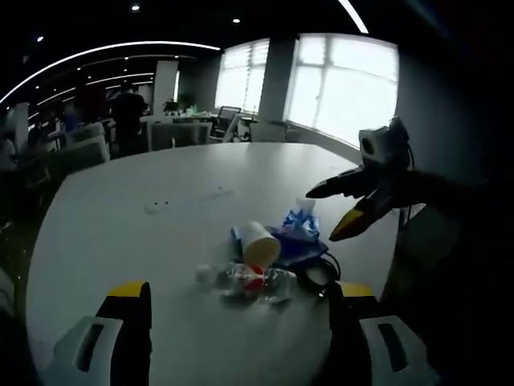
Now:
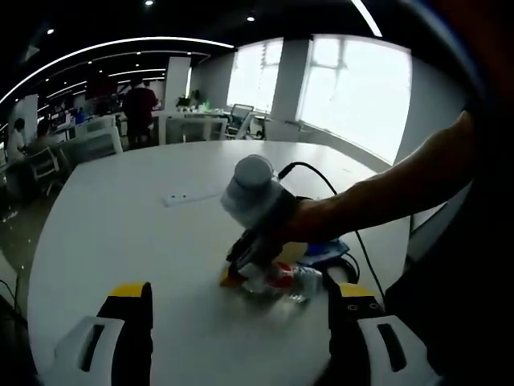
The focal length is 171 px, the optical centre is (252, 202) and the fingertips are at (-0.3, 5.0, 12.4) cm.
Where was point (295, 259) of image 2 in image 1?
[269, 261]
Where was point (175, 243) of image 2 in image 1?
[161, 248]
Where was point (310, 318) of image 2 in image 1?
[289, 318]
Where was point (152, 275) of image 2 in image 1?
[143, 278]
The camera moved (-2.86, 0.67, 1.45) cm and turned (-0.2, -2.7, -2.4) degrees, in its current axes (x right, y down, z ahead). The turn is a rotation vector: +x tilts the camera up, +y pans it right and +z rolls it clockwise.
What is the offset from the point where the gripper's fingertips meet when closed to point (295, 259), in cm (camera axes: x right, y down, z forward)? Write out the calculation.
In image 1: (269, 261)
Lens distortion: too large to triangulate
Estimated depth ≈ 29.1 cm
Right of the camera ≈ 7.7 cm
Down from the camera ≈ 10.3 cm
Offset = (right, down, depth) - fingertips = (7.7, 10.3, 29.1) - (-0.3, 5.0, 12.4) = (8.0, 5.3, 16.7) cm
Between the fingers? no
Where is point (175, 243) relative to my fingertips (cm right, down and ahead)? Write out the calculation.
In image 1: (161, 248)
Lens distortion: too large to triangulate
Estimated depth ≈ 32.5 cm
Right of the camera ≈ -16.2 cm
Down from the camera ≈ 8.5 cm
Offset = (right, down, depth) - fingertips = (-16.2, 8.5, 32.5) - (-0.3, 5.0, 12.4) = (-15.9, 3.5, 20.1) cm
Between the fingers? no
